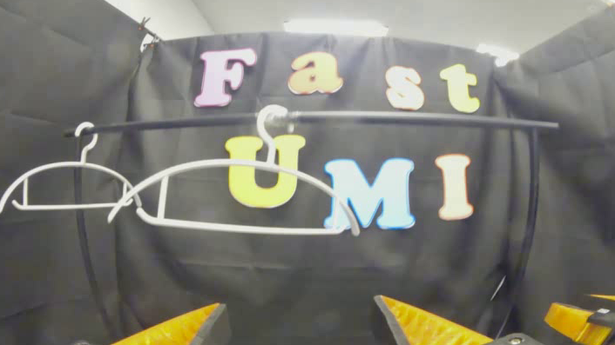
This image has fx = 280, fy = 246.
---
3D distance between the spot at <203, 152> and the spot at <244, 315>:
81.4 centimeters.
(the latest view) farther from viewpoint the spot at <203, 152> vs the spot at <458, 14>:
The spot at <458, 14>.
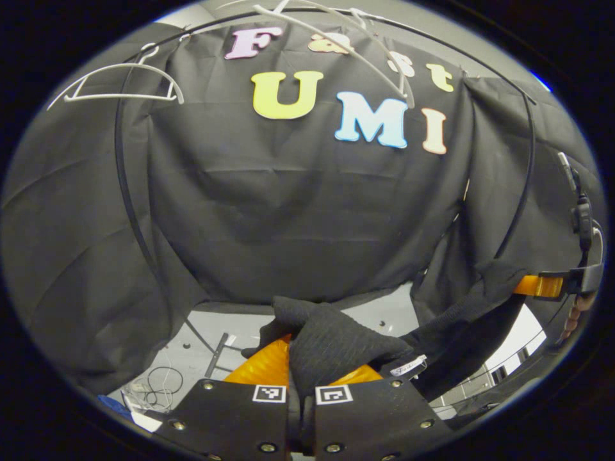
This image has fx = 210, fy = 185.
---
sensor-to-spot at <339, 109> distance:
70.8 centimeters.
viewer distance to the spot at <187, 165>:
75.2 centimeters.
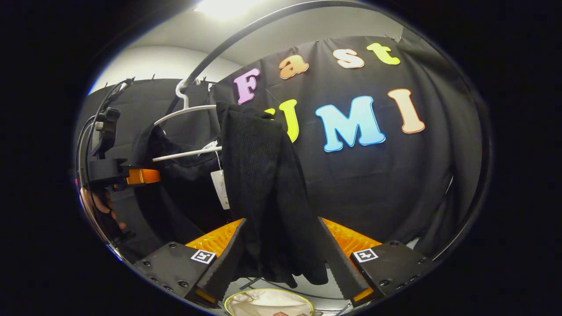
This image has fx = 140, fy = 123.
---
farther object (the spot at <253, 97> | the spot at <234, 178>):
The spot at <253, 97>.
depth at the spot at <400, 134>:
53.5 centimeters.
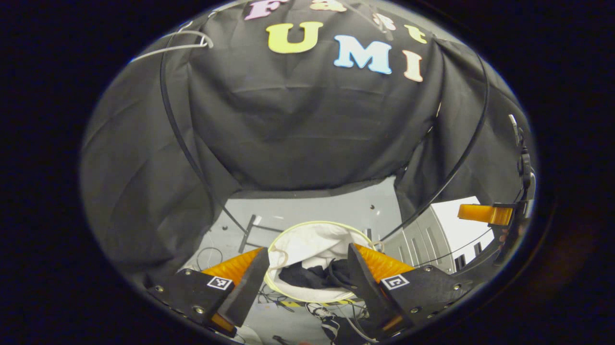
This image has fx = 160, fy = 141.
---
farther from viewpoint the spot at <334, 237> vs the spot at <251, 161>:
The spot at <251, 161>.
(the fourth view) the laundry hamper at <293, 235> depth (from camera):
61.8 centimeters.
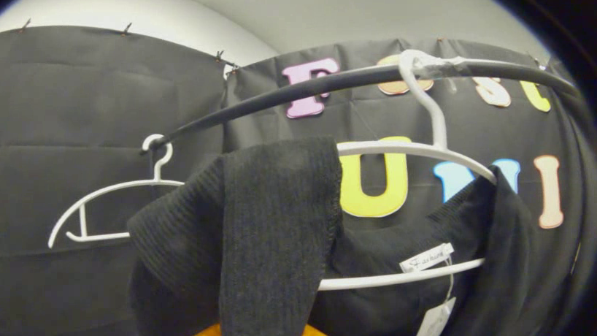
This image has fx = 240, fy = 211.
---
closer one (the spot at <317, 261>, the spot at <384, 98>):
The spot at <317, 261>.
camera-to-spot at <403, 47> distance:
89.1 centimeters.
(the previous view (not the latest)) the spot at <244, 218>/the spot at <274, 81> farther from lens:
The spot at <244, 218>.
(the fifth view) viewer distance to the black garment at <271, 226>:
8.5 centimeters.
